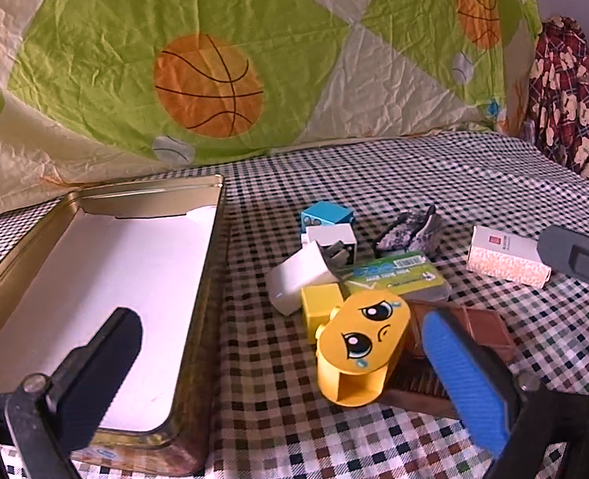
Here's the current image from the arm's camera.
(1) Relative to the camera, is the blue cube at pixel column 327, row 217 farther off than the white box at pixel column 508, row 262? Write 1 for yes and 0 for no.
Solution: 1
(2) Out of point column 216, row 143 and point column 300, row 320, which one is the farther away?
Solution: Point column 216, row 143
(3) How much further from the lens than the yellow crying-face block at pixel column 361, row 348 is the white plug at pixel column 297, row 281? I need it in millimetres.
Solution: About 74 mm
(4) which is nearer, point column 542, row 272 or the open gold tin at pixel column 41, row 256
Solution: Point column 542, row 272
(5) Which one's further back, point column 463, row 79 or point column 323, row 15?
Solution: Point column 463, row 79
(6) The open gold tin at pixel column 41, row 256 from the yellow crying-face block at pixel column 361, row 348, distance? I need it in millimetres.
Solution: About 316 mm
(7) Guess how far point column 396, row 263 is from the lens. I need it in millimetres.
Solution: About 246 mm
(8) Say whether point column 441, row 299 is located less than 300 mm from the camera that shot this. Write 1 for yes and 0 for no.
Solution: 1
